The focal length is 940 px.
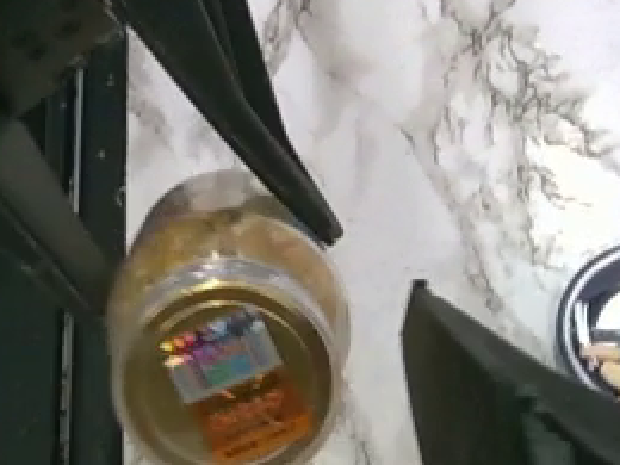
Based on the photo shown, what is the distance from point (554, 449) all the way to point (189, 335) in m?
0.080

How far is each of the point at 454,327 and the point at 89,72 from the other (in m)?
0.422

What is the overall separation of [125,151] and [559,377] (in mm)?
402

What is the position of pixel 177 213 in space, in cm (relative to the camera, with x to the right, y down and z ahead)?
(-2.8, -0.4, 19.9)

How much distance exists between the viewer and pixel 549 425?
9.5 centimetres

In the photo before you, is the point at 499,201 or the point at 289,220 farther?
the point at 499,201

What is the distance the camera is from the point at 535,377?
0.363ft

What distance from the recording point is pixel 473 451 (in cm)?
11.8

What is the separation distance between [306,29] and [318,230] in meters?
0.294

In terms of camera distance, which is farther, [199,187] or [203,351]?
[199,187]

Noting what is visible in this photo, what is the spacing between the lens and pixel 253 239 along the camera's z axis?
0.594ft

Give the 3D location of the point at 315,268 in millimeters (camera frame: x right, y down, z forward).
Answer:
(1, 7, 185)

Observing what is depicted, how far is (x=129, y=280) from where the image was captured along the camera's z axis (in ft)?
0.587

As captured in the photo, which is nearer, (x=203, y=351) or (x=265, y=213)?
(x=203, y=351)

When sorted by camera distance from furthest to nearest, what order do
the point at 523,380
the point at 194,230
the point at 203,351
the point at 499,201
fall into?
the point at 499,201 > the point at 194,230 > the point at 203,351 > the point at 523,380

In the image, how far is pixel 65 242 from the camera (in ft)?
0.696

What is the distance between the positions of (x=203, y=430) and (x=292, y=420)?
0.61 inches

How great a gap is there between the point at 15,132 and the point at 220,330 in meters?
0.104

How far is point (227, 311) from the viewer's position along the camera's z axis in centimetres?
15.9

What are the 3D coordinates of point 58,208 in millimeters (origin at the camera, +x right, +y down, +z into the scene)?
(-62, -6, 224)

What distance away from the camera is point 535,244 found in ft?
1.379

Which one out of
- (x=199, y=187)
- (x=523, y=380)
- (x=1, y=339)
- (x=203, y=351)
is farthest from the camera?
(x=1, y=339)

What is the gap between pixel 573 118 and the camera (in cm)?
43.7
